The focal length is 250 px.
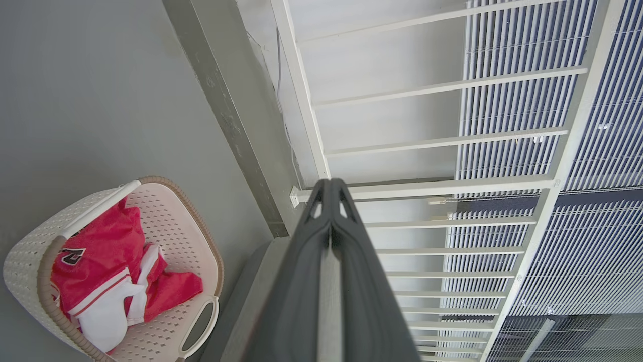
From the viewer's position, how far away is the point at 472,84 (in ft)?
2.27

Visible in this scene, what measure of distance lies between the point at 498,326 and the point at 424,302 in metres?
0.39

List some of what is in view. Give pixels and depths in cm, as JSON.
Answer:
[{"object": "basket", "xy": [171, 220], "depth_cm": 45.0}]

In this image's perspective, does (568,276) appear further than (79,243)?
Yes

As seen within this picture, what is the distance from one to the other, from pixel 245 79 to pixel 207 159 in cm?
27.9

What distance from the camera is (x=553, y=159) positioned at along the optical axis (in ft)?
2.64

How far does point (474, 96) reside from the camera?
740 mm

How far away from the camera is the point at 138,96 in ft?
1.62

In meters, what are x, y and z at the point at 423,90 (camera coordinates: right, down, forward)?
(0.305, -0.244, 0.719)

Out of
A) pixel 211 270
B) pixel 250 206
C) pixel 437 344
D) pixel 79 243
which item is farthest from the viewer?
pixel 437 344

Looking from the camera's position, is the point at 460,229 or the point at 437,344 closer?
the point at 460,229

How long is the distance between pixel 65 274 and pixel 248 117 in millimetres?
567

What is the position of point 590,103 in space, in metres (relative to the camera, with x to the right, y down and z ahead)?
(0.784, -0.202, 0.661)

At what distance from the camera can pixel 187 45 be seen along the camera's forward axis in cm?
61.2

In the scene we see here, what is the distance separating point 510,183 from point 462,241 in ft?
1.22

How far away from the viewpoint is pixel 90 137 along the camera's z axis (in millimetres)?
401

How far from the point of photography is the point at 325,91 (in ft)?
3.33

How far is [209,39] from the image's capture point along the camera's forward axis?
2.013 feet
